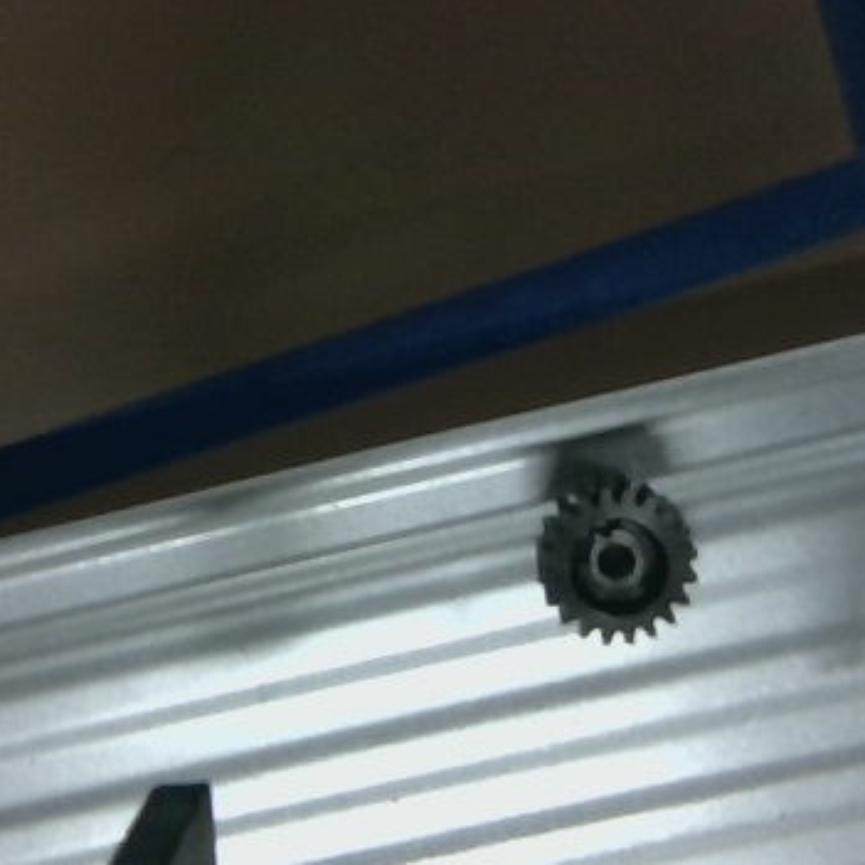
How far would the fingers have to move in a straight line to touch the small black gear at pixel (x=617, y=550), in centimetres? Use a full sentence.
The separation between the fingertips and the small black gear at pixel (x=617, y=550) measures 3.7 centimetres.
